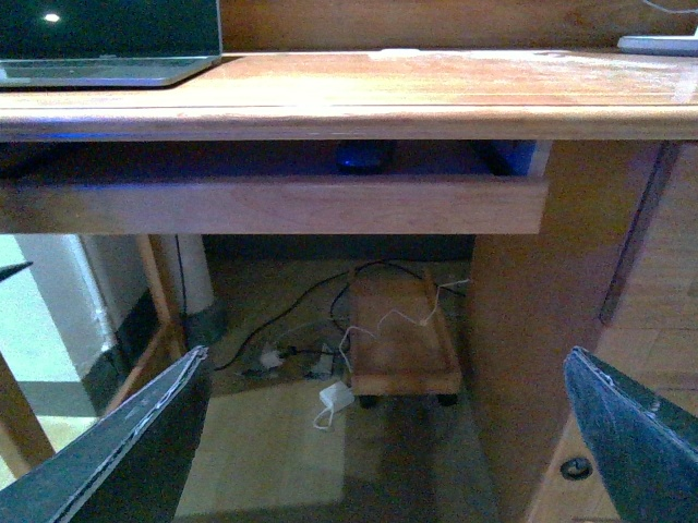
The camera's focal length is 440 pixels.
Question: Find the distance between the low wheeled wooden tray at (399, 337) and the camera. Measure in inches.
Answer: 42.2 in

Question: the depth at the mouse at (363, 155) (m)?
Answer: 0.379 m

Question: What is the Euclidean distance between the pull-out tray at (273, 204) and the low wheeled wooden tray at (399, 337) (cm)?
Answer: 75.2 cm

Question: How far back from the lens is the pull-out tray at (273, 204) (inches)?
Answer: 15.0 in

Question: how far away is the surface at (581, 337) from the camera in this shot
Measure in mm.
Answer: 500 mm

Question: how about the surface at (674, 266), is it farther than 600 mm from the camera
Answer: no

